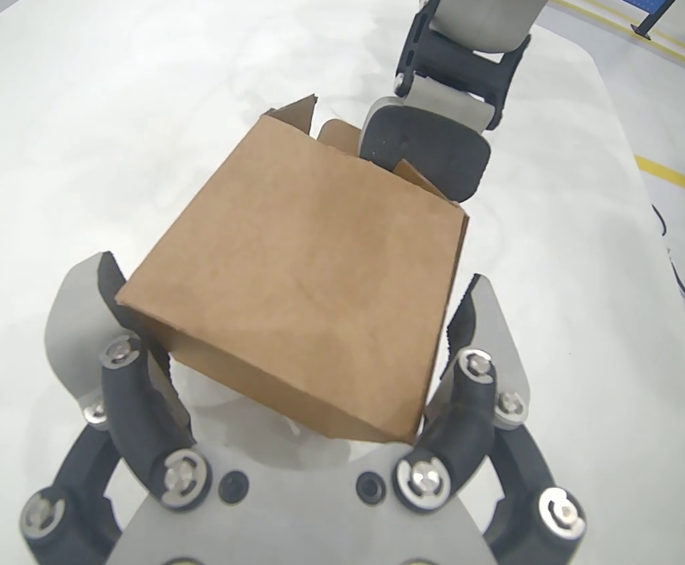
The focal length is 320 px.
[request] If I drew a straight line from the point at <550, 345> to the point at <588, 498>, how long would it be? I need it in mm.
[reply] 80 mm
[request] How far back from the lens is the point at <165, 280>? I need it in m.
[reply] 0.081 m
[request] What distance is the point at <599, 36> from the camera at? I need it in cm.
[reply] 200.9 cm
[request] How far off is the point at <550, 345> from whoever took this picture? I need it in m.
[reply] 0.205 m
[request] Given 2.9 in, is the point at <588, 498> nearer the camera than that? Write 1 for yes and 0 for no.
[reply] 0
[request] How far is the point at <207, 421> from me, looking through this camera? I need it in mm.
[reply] 135 mm
